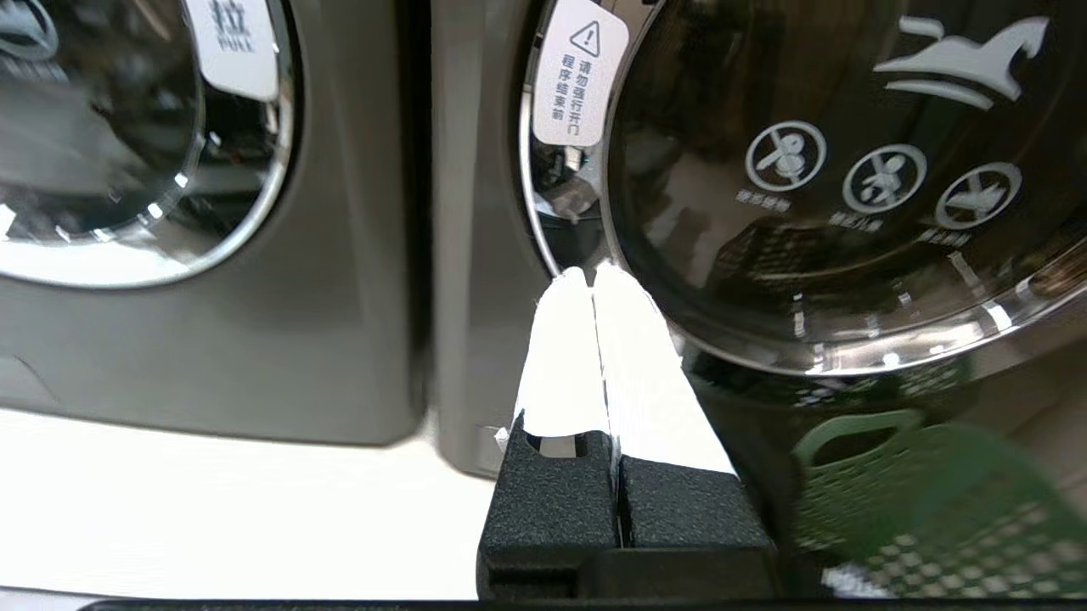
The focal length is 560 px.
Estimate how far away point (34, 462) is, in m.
0.728
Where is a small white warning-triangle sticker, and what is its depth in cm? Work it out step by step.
Location: (581, 72)
Opposite edges: (538, 63), (612, 84)
Apparent span = √((612 − 538)² + (84 − 63)²) = 77 px
Real span ≈ 5.1 cm
Distance from the camera = focal length × real span / apparent span = 560 × 5.1 / 77 = 37.1 cm
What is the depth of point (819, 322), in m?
0.504
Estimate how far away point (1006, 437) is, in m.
0.650
